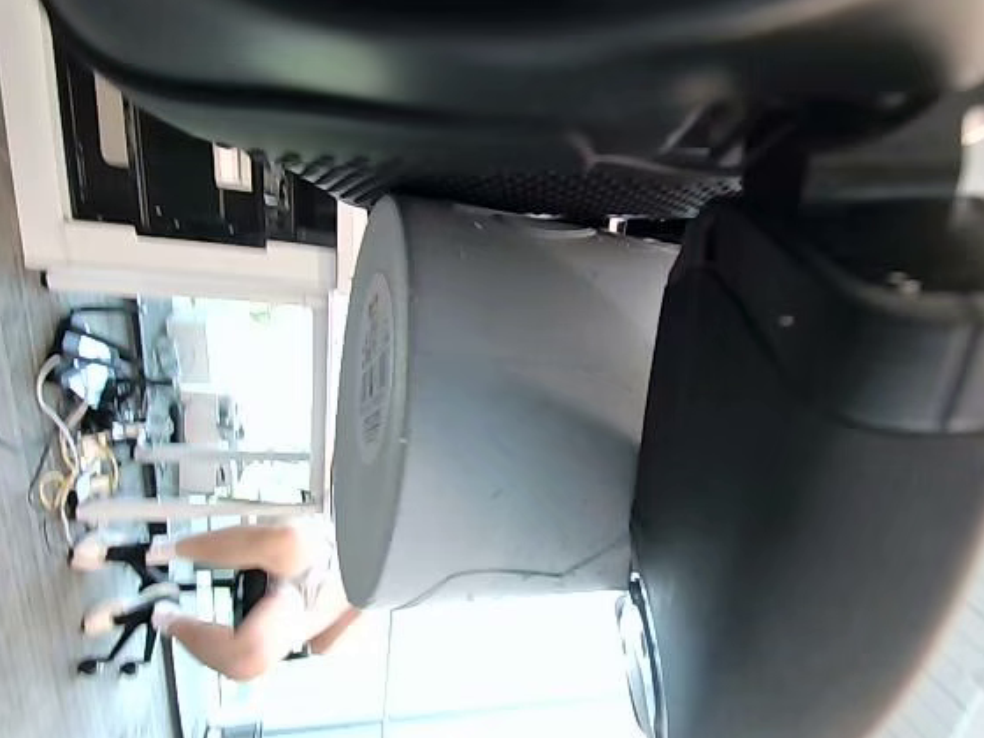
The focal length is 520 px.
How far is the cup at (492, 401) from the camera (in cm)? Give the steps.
Real span ≈ 5.3 cm
Opposite edges: (461, 594), (522, 217)
Span in the image = √((522 - 461)² + (594 - 217)²) = 382 px
Depth = focal length × real span / span in the image = 520 × 5.3 / 382 = 7.2 cm
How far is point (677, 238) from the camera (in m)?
0.090
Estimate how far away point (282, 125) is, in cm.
5.3
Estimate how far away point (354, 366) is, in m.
0.084
